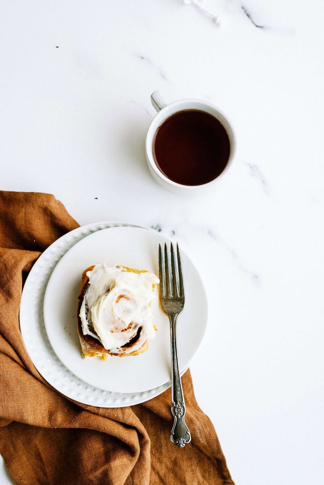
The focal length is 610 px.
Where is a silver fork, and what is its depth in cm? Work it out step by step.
Pixel: (173, 311)
Edges: (164, 244), (181, 447)
Span in the image = sqrt((181 - 164)**2 + (447 - 244)**2) = 204 px
True span ~ 19.1 cm
Distance from the camera = focal length * true span / span in the image = 610 * 19.1 / 204 = 57.1 cm
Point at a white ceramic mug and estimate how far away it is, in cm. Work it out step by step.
Pixel: (161, 119)
Edges: (179, 100), (186, 195)
Span in the image = sqrt((186 - 179)**2 + (195 - 100)**2) = 95 px
True span ~ 8.9 cm
Distance from the camera = focal length * true span / span in the image = 610 * 8.9 / 95 = 57.1 cm
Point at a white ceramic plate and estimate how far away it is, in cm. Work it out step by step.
Pixel: (41, 338)
Edges: (44, 250), (86, 403)
Span in the image = sqrt((86 - 44)**2 + (403 - 250)**2) = 159 px
True span ~ 14.9 cm
Distance from the camera = focal length * true span / span in the image = 610 * 14.9 / 159 = 57.2 cm
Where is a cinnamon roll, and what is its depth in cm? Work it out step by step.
Pixel: (115, 311)
Edges: (110, 356), (121, 266)
Span in the image = sqrt((121 - 110)**2 + (356 - 266)**2) = 91 px
True span ~ 8.1 cm
Distance from the camera = focal length * true span / span in the image = 610 * 8.1 / 91 = 54.3 cm
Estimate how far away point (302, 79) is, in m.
0.64
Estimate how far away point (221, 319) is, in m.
0.62
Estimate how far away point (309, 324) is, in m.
0.63
